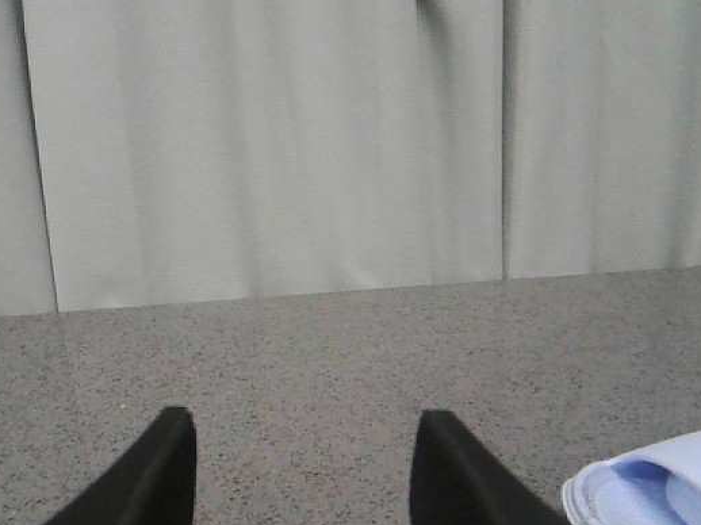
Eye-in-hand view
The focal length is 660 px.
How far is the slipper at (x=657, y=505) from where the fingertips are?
Approximately 273 millimetres
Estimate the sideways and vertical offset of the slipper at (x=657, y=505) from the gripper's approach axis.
Right 168 millimetres; down 146 millimetres
